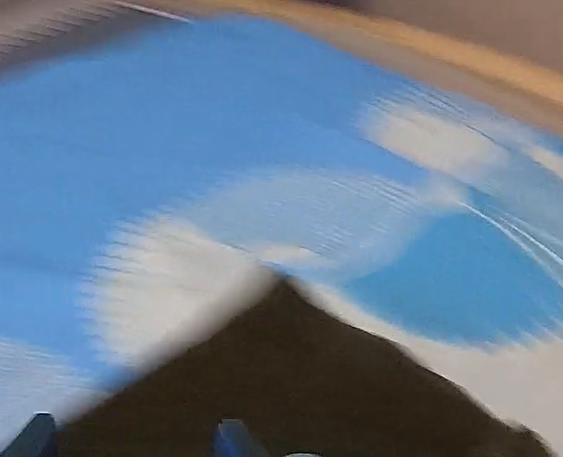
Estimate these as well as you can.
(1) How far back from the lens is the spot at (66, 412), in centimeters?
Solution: About 34.7 cm
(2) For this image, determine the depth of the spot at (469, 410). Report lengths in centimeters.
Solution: About 32.8 cm
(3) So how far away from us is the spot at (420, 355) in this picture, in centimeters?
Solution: About 36.6 cm
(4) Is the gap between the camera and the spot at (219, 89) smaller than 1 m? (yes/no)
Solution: Yes
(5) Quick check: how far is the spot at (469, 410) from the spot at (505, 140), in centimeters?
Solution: About 33.0 cm
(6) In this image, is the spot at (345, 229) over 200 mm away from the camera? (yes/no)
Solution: Yes
